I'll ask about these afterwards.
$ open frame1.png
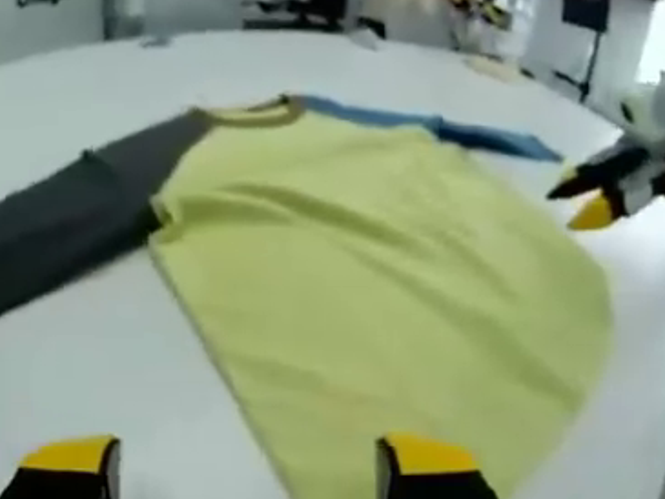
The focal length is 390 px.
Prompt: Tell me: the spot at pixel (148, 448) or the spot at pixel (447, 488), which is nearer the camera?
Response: The spot at pixel (447, 488), I think.

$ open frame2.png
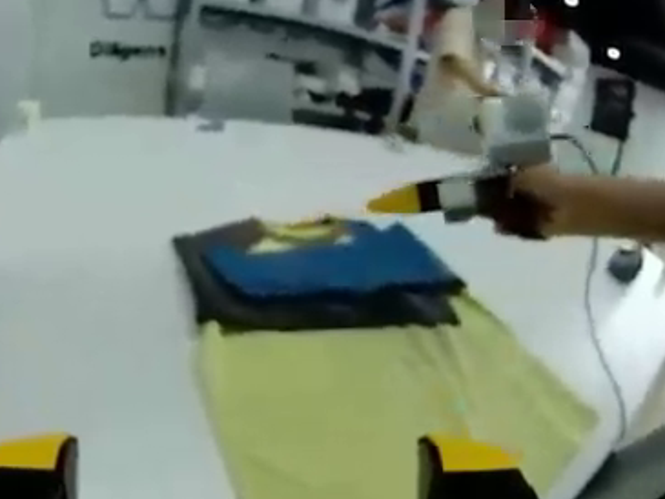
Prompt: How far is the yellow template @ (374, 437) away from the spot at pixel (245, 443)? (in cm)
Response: Approximately 9.4 centimeters.

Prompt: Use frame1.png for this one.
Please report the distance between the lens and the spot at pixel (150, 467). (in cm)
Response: Depth: 14.9 centimeters.

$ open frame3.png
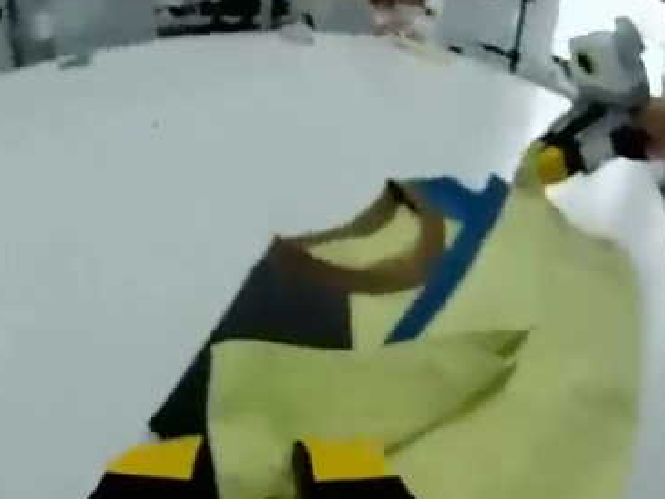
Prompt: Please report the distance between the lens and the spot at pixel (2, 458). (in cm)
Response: I'd say 8.9 centimeters.

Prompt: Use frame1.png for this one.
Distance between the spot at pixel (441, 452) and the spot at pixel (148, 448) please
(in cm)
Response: Around 14.1 centimeters.

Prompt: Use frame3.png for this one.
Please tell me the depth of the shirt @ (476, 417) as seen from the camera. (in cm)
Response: Somewhere near 15.5 centimeters.

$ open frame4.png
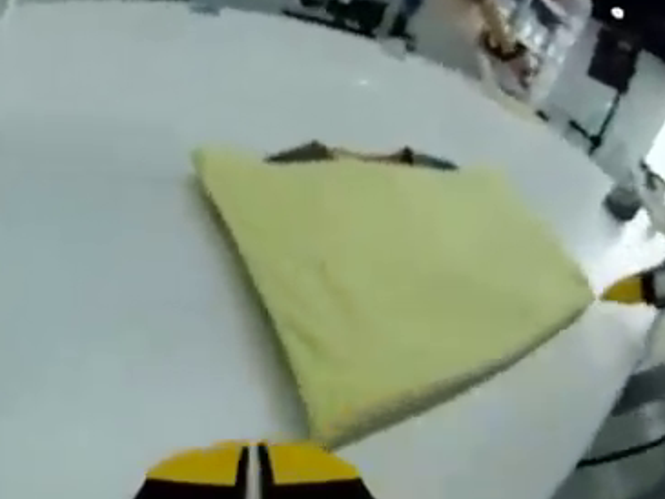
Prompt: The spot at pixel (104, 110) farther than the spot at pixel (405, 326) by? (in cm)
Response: That's about 6.8 centimeters.

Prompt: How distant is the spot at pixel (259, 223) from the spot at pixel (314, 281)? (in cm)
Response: Approximately 5.1 centimeters.

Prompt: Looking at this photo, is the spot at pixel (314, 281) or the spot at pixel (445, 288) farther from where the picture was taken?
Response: The spot at pixel (445, 288) is the farther one.

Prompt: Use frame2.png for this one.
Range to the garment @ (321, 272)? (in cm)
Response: Around 42.1 centimeters.

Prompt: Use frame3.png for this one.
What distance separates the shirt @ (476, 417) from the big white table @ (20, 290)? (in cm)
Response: About 23.5 centimeters apart.

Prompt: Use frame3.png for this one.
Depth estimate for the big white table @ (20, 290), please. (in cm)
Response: 15.4 centimeters, roughly.

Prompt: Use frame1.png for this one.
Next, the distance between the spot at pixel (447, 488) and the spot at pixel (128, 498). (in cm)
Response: About 14.3 centimeters apart.

